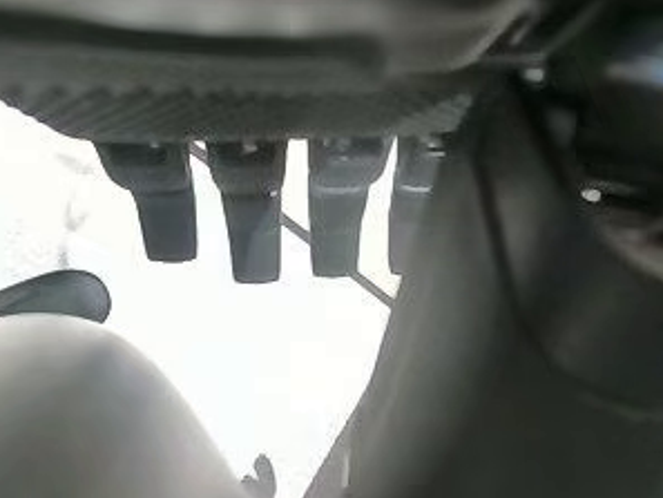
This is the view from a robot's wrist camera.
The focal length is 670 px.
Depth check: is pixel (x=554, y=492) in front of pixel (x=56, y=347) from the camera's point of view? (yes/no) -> Yes
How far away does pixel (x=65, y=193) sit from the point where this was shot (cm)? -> 63.9
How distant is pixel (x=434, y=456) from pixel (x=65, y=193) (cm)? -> 63.7
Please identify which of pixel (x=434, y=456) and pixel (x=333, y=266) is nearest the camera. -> pixel (x=434, y=456)
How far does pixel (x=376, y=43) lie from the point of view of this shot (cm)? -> 5.4
